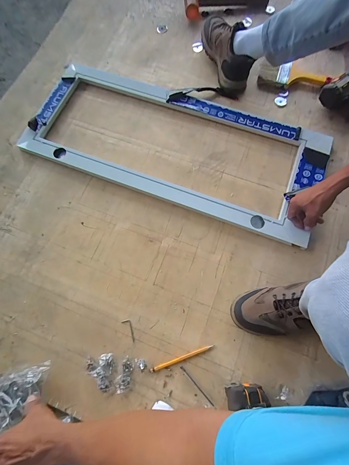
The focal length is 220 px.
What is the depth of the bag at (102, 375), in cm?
47.6
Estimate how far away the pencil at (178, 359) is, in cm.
48.7
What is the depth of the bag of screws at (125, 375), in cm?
47.7
